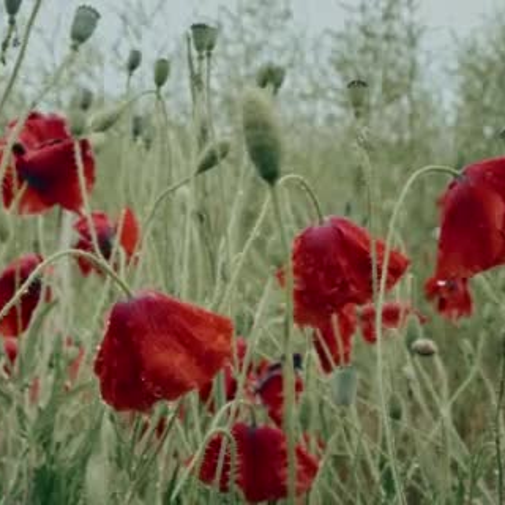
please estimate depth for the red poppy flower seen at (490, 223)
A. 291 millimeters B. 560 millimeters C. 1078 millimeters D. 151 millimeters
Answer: B
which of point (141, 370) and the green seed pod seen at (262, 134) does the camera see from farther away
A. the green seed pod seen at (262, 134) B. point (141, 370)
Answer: B
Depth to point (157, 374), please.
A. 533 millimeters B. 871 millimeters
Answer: A
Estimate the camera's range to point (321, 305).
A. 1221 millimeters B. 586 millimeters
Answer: B
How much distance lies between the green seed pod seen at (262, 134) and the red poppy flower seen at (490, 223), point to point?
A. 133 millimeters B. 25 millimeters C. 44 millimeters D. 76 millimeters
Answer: A
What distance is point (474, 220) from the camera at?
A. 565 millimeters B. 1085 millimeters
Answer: A
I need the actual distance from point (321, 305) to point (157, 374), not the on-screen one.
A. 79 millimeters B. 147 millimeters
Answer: A
